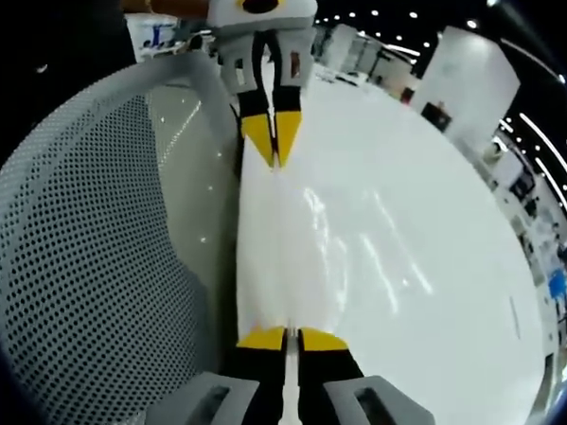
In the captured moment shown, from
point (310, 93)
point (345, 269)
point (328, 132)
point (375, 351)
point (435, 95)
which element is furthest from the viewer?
point (435, 95)

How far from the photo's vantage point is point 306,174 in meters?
0.262

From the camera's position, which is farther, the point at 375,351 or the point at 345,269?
the point at 345,269

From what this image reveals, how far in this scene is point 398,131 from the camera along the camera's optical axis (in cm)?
53.6

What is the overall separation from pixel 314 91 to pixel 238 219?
1.913 ft

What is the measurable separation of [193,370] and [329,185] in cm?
25.3

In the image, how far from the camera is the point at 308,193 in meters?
0.239

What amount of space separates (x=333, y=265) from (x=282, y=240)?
5.5 centimetres

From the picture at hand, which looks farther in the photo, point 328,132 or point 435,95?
point 435,95

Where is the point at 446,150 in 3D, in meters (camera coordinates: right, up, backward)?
(0.730, 0.300, -0.653)

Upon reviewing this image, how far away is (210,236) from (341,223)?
5.51 inches

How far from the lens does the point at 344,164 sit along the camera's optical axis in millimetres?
302

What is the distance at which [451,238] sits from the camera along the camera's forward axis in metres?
0.260

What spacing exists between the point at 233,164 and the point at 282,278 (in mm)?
162

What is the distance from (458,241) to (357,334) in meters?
0.287

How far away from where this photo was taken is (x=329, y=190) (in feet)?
0.824

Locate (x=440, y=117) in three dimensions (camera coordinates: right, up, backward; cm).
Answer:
(191.0, 123.1, -169.3)

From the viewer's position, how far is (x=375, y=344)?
0.137 m

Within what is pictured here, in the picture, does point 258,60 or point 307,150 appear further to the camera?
point 307,150

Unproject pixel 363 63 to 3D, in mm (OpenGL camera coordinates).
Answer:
(1981, 3920, -3817)

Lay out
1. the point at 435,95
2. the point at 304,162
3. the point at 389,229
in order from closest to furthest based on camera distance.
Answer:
the point at 389,229, the point at 304,162, the point at 435,95

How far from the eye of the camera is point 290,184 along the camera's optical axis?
0.243 m

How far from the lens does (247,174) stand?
239mm
